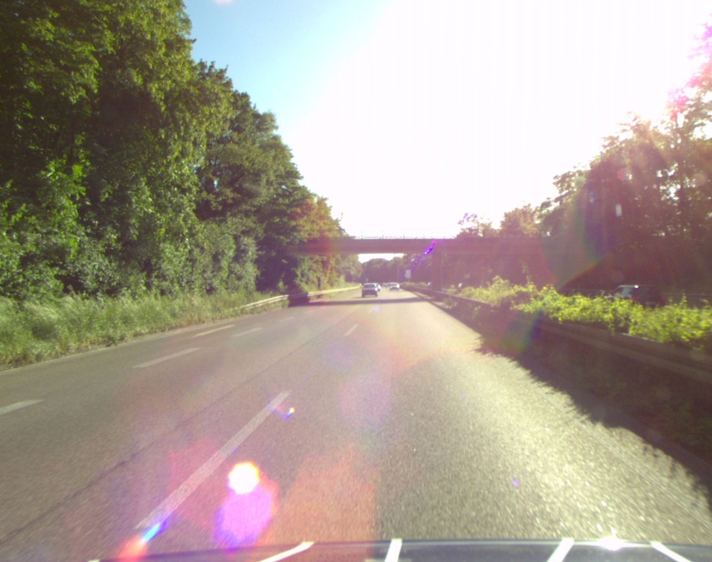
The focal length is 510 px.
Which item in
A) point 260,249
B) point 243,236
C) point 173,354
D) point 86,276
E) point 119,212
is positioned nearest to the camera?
point 173,354

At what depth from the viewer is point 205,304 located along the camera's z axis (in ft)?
82.1

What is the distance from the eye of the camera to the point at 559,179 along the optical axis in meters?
67.4

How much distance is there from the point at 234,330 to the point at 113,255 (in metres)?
5.95

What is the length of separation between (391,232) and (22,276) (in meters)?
37.7

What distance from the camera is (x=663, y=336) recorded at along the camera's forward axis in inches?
237

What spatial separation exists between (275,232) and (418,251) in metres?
15.2

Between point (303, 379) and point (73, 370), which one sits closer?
point (303, 379)

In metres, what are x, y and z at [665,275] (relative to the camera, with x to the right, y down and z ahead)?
(24.69, -0.44, 38.14)

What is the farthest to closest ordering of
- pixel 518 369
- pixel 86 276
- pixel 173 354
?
pixel 86 276
pixel 173 354
pixel 518 369

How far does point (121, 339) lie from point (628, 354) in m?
14.2

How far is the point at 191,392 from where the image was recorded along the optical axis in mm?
8421

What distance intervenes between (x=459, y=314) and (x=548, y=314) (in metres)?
13.3

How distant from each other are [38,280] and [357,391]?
42.2ft

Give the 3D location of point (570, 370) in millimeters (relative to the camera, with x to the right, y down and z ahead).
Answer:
(3670, 1517, 8241)

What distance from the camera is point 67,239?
18.3 m

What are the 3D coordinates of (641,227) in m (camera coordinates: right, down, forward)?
(24.44, -4.57, 41.10)

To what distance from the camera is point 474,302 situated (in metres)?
19.9

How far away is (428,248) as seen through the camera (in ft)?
178

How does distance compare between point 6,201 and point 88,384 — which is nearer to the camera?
point 88,384

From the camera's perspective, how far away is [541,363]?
30.5 feet

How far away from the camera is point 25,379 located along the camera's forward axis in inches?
413

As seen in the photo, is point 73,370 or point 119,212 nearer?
point 73,370
